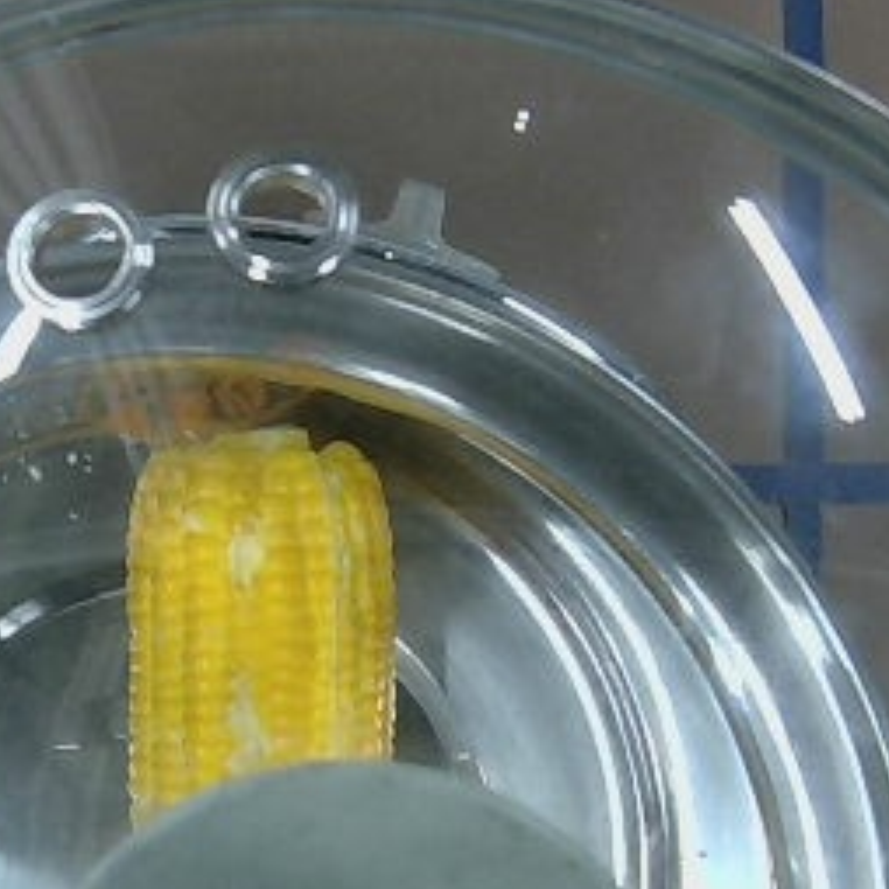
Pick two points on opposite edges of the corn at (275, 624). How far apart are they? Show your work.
Physical size ≈ 4.9 cm
Endpoints: (131, 624), (393, 624)
Apparent size = 393 − 131 = 262 px
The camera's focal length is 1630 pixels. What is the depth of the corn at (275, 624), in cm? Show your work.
Distance from the camera = focal length × physical size ÷ apparent size = 1630 × 4.9 ÷ 262 = 30.5 cm
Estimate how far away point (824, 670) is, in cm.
25.8
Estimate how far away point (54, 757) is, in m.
0.33
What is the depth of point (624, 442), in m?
0.26
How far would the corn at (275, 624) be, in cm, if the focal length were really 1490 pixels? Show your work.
Distance from the camera = focal length × physical size ÷ apparent size = 1490 × 4.9 ÷ 262 = 27.9 cm
